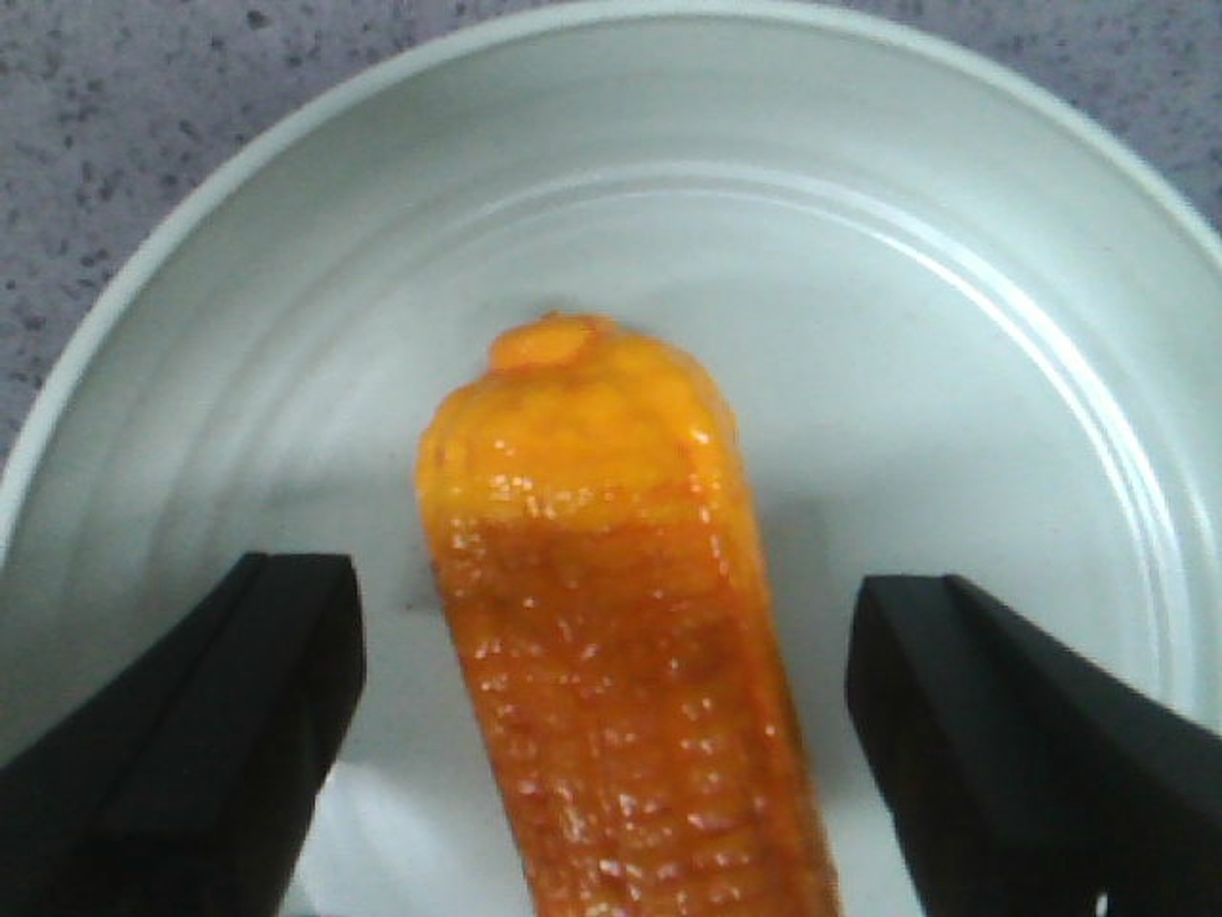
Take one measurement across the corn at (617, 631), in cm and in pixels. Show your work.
Physical size ≈ 4.0 cm
Endpoints: (463, 665), (769, 598)
Size in the image = √((769 − 463)² + (665 − 598)²) = 313 px
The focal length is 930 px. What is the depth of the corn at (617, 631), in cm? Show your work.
Distance = focal length × physical size / size in the image = 930 × 4.0 / 313 = 11.9 cm
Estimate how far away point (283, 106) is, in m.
0.153
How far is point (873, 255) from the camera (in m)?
0.154
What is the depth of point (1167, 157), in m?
0.173
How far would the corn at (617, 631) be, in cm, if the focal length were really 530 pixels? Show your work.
Distance = focal length × physical size / size in the image = 530 × 4.0 / 313 = 6.8 cm
